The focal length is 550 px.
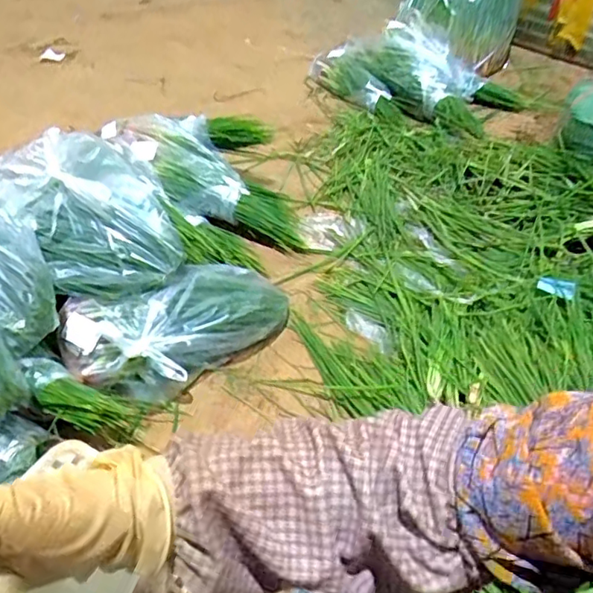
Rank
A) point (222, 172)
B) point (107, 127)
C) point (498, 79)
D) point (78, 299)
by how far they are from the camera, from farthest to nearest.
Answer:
point (498, 79) > point (107, 127) > point (222, 172) > point (78, 299)

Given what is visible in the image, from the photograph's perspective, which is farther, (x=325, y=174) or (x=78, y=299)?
(x=325, y=174)

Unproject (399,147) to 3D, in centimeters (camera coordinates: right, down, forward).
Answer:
(29.9, -43.1, 159.2)

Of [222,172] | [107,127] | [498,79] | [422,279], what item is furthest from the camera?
[498,79]

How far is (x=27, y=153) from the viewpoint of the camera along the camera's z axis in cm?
106.4

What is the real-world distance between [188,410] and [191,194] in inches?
22.14

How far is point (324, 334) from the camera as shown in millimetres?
1160

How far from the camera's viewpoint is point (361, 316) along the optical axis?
1.172m

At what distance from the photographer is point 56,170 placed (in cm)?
104.2

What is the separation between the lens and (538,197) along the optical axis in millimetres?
1263

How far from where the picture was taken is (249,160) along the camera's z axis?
146.3 cm

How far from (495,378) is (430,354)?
12.7 cm

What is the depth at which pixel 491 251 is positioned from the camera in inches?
50.48

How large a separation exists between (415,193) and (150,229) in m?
0.706

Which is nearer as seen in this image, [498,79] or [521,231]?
[521,231]

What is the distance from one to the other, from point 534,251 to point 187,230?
0.767 metres

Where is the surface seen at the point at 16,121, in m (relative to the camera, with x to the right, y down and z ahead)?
(-0.960, -0.598, 1.877)

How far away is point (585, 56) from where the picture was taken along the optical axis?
1.822m

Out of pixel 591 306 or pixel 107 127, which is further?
pixel 107 127

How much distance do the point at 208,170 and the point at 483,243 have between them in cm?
68.9

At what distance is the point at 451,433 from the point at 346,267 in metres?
0.961

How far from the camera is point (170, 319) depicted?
1023mm

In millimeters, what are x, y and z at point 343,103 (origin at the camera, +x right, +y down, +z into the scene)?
(156, -644, 1833)
